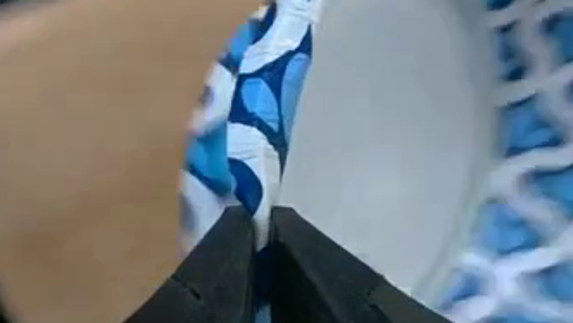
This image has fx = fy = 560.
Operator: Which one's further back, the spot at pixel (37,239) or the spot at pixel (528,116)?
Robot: The spot at pixel (528,116).
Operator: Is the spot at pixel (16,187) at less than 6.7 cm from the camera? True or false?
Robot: False.
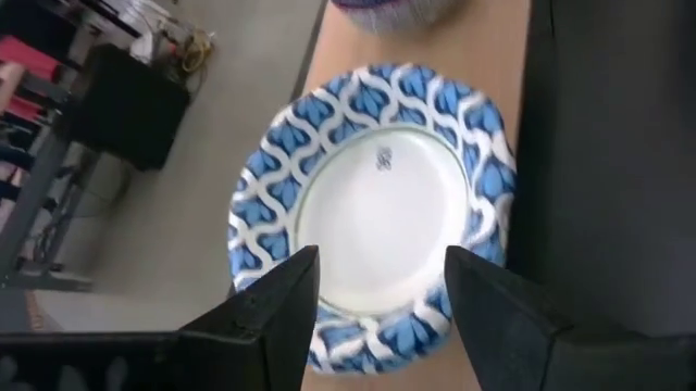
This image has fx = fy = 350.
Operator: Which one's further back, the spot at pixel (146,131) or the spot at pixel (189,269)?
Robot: The spot at pixel (146,131).
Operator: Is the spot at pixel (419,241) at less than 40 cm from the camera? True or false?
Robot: True.
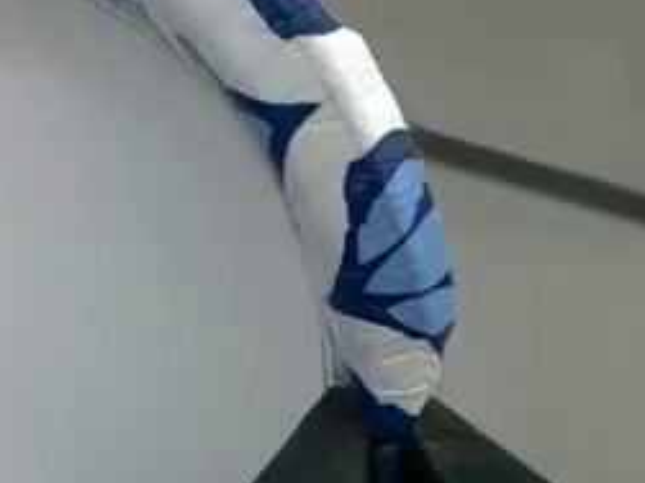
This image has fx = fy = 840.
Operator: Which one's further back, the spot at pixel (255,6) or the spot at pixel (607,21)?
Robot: The spot at pixel (607,21).
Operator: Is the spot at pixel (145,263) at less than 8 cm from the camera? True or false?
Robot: False.
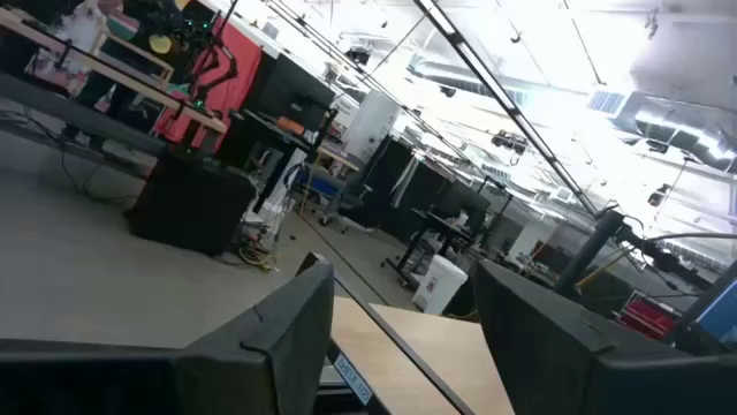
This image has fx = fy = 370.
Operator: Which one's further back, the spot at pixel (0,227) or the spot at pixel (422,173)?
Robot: The spot at pixel (422,173).
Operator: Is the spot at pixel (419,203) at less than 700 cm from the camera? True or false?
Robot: True.
